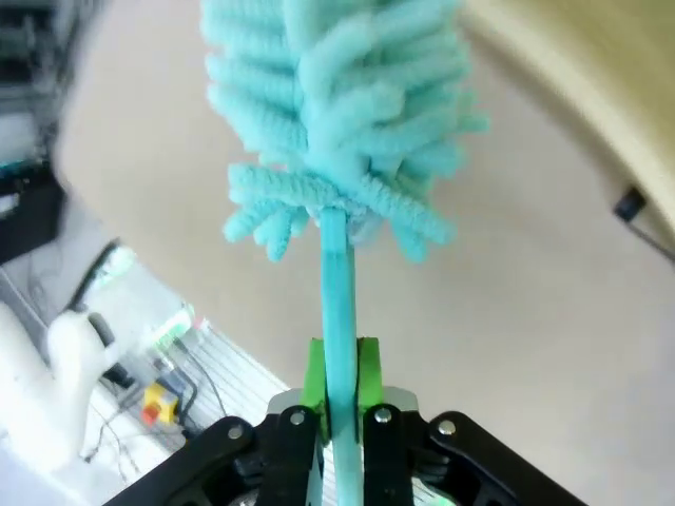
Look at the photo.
Q1. quick check: pixel 499,112 or pixel 87,255 closer to cam?
A1. Should be pixel 499,112.

Q2. Which one is farther, camera-wise: pixel 650,281 or pixel 33,278?
A2. Pixel 33,278, by depth.

Q3. Find the distance between pixel 385,276 and the camera.
A3. 373 millimetres or so.

Q4. distance camera pixel 133,23
A4. I'd say 345 millimetres.

Q5. Now find how far pixel 650,281 is from pixel 33,278.
A5. Approximately 3259 millimetres.

